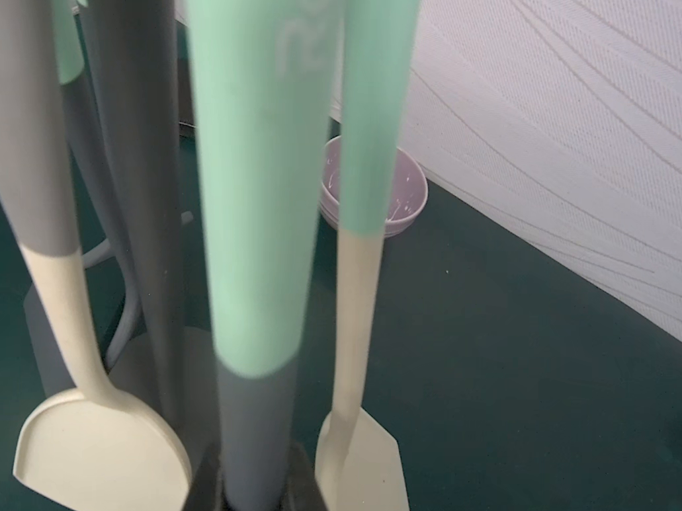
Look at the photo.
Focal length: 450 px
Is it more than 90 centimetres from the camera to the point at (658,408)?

no

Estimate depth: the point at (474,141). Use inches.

22 inches

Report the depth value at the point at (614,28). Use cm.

44 centimetres

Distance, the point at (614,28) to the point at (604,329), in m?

0.29 metres

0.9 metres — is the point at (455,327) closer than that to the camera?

yes

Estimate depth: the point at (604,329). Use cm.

55 centimetres

